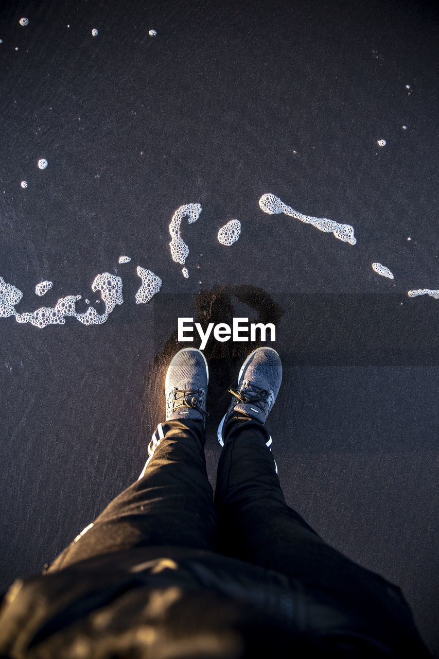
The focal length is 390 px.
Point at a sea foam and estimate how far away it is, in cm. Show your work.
Location: (316, 222)
Opposite edges: (259, 200), (356, 239)
Apparent size = √((356 - 259)² + (239 - 200)²) = 105 px
True size ≈ 31.0 cm
Depth = focal length · true size / apparent size = 390 · 31.0 / 105 = 115.1 cm
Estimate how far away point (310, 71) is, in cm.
114.1
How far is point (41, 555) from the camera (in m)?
1.125
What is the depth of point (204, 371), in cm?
115.1
